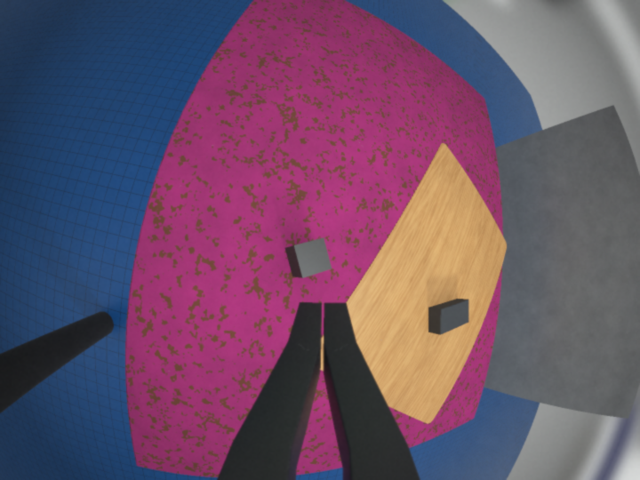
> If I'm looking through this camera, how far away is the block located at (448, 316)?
Around 33.5 centimeters
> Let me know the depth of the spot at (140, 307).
Around 20.4 centimeters
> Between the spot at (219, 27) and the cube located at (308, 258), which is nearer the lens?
The cube located at (308, 258)
